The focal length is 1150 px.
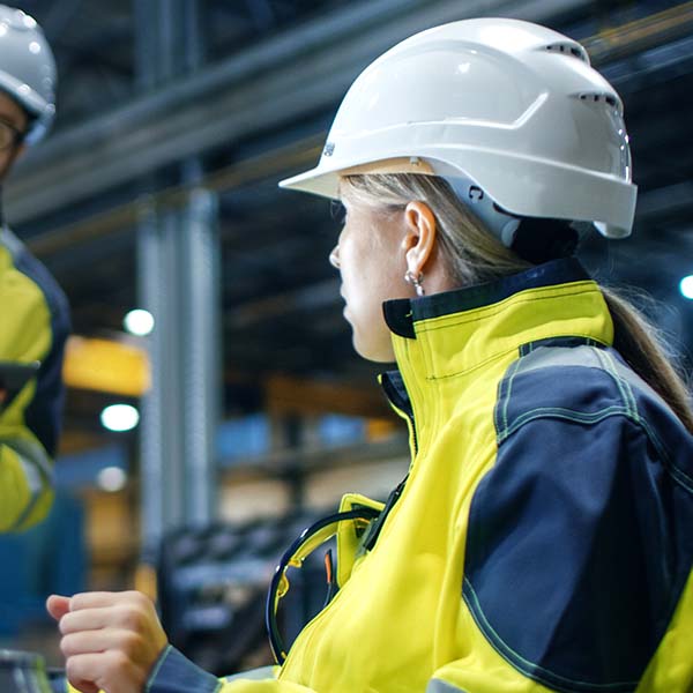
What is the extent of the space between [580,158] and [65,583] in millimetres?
6606

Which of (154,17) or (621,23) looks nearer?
(621,23)

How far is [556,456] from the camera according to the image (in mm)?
1091

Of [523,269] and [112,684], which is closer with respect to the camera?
[112,684]

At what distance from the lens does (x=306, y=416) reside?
57.1 feet

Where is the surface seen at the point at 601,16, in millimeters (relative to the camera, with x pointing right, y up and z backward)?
(1072, 1387, -4836)

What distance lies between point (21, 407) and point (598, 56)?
3225mm

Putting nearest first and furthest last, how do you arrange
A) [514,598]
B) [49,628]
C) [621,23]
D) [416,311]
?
[514,598], [416,311], [621,23], [49,628]

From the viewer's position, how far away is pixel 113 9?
901cm

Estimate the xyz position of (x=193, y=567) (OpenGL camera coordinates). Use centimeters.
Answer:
(-68, -99, -513)

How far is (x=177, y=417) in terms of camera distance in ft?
21.5

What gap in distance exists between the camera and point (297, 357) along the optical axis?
634 inches

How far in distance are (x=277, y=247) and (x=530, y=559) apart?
10.8m

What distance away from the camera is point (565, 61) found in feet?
4.54

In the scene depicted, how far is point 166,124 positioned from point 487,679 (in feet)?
19.3

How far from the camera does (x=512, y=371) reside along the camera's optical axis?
121 cm

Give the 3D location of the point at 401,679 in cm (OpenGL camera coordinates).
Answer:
(5, -33, -114)

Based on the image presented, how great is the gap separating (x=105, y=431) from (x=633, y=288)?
17.5m

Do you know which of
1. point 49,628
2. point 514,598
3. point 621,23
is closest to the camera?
point 514,598

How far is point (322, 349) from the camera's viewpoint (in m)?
15.7

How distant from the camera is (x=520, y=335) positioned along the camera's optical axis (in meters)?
1.25

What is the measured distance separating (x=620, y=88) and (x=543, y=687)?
4.52 metres

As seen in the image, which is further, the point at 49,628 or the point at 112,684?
the point at 49,628
